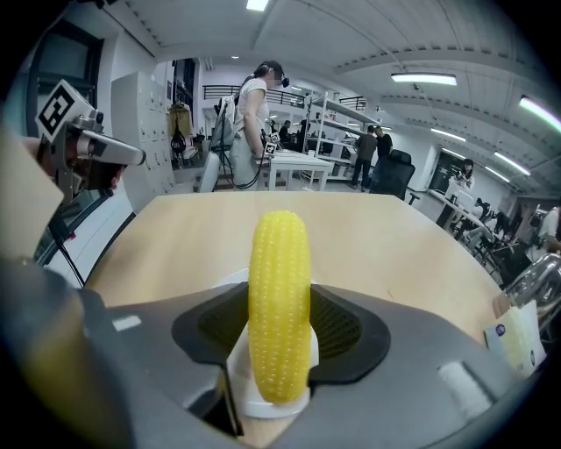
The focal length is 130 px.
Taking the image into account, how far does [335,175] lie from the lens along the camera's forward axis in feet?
10.52

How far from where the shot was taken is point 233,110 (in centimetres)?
70.9

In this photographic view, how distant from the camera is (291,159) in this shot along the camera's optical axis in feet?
3.31

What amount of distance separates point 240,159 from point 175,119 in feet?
9.32

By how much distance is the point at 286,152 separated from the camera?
138.7 cm

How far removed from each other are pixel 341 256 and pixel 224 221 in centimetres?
23.6

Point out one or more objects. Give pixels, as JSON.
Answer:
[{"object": "corn cob", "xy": [278, 307]}, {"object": "plate", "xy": [264, 409]}]

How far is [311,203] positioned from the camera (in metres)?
0.36

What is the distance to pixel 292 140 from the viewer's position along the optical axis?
12.022ft

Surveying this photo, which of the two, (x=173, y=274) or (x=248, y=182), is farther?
(x=248, y=182)

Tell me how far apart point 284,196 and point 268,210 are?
91mm

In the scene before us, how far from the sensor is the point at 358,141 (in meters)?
2.63

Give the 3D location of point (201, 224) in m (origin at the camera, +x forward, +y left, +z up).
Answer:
(0.247, 0.164, -0.011)

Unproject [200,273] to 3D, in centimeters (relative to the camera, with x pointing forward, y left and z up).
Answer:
(16.2, 11.4, -7.6)

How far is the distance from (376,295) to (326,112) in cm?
328.4

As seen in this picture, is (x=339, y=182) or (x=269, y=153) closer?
(x=269, y=153)

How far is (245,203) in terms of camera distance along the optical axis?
0.33 metres

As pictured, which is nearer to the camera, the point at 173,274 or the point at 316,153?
the point at 173,274
